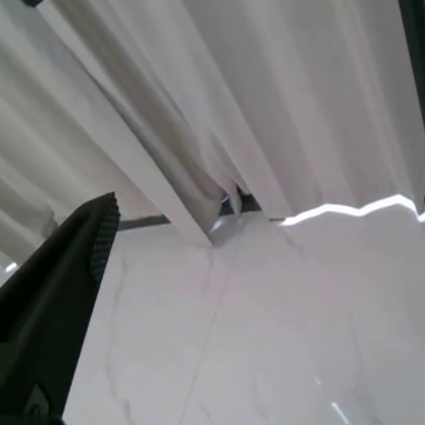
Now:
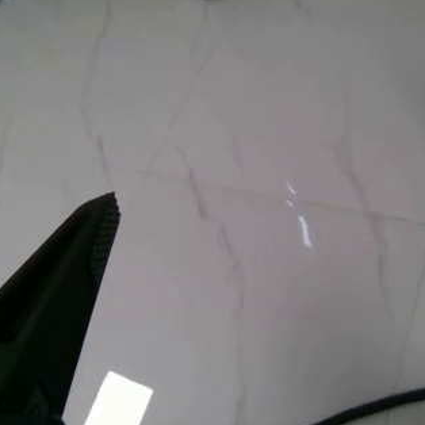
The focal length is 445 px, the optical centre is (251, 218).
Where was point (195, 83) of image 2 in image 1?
[210, 332]
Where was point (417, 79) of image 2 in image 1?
[415, 307]
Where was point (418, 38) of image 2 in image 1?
[406, 266]
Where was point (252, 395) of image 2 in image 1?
out of view
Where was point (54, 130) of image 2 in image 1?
[81, 396]
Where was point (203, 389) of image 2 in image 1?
out of view
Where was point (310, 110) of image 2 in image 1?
[322, 351]
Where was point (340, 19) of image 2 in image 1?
[332, 254]
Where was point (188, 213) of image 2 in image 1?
out of view
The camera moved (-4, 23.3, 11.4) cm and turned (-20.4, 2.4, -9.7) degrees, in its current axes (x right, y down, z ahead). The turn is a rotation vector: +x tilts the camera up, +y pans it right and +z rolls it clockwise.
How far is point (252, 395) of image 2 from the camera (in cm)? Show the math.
In image 1: out of view, so can't triangulate
Depth ≈ 91.1 cm
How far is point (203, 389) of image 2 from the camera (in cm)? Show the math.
In image 1: out of view, so can't triangulate
Depth ≈ 94.3 cm
